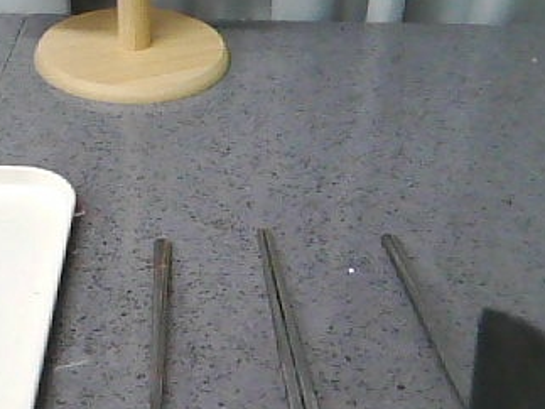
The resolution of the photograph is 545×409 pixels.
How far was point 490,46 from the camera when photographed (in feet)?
2.314

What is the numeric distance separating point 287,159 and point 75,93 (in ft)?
0.541

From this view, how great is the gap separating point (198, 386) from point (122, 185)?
0.164 m

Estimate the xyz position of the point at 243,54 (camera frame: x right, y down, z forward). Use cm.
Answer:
(-2.3, -11.9, 65.9)

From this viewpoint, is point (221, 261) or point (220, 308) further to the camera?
point (221, 261)

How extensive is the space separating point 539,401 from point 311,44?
0.602 metres

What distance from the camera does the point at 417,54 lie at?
68.0 centimetres

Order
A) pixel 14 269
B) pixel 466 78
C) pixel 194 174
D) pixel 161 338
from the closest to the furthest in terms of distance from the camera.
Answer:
pixel 161 338 < pixel 14 269 < pixel 194 174 < pixel 466 78

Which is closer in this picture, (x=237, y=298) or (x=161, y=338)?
(x=161, y=338)

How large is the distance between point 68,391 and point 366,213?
20.9 cm

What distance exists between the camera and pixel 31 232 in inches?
17.74

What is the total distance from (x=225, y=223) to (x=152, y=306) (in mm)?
80

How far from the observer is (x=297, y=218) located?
0.486 m

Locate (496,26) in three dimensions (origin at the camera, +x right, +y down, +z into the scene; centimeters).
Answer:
(19.4, -15.5, 74.0)

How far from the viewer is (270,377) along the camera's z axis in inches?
15.18

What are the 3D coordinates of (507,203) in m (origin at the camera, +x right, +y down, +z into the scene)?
(0.140, -0.001, 0.517)

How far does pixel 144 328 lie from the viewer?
40.3 centimetres

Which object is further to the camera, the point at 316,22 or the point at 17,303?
the point at 316,22

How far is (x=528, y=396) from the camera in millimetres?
104

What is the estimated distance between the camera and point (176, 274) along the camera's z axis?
43.7cm

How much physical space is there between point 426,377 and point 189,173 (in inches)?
7.75

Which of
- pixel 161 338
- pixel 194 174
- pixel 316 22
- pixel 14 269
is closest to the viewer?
pixel 161 338

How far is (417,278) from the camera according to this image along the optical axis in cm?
45.2
